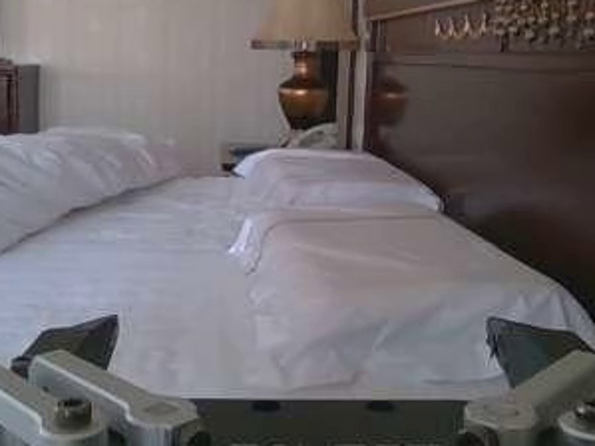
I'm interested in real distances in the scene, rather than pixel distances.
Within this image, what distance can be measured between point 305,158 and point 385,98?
1.272 ft

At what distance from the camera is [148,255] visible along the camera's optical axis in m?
1.59

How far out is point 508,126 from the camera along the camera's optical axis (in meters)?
1.46

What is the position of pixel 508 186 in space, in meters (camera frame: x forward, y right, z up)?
(1.464, 0.391, 0.070)

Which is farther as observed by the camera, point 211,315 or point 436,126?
point 436,126

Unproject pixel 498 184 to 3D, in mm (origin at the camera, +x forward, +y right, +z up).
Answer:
(1510, 385, 76)

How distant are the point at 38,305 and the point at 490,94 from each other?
3.049 ft

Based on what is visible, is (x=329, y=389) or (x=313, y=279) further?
(x=313, y=279)

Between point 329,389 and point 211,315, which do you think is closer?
point 329,389

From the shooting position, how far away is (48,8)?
13.655 ft

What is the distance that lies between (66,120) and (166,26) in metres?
0.77

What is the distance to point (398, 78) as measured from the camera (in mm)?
2283

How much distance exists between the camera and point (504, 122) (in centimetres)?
148.0

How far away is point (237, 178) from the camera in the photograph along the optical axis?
2525mm

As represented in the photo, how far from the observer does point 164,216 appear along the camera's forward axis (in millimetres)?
1968

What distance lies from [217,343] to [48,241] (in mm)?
691

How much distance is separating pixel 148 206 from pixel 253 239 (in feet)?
2.13

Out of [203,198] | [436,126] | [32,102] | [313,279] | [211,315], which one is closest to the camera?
[313,279]

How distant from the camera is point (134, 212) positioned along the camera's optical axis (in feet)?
6.49

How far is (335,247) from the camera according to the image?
1.24 m

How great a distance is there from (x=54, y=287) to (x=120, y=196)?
0.85 meters

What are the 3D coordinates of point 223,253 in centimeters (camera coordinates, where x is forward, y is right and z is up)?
(160.2, -15.1, -6.1)

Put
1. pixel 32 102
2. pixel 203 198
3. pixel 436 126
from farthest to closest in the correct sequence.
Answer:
pixel 32 102 > pixel 203 198 > pixel 436 126
